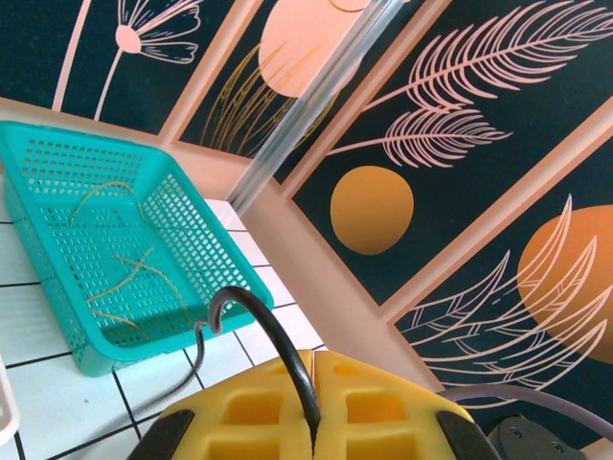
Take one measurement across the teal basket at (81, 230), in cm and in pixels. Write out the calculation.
Physical size: about 24.9 cm
Edges: (32, 261), (194, 188)
Size in pixels = sqrt((194 - 32)^2 + (261 - 188)^2) = 178 px
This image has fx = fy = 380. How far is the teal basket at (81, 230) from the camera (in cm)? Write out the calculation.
Distance = focal length * physical size / size in pixels = 380 * 24.9 / 178 = 53.2 cm
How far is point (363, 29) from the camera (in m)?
0.735
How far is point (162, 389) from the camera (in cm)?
45.5
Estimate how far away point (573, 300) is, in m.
0.565
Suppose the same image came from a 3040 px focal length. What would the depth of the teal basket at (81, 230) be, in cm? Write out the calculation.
Distance = focal length * physical size / size in pixels = 3040 * 24.9 / 178 = 425.3 cm
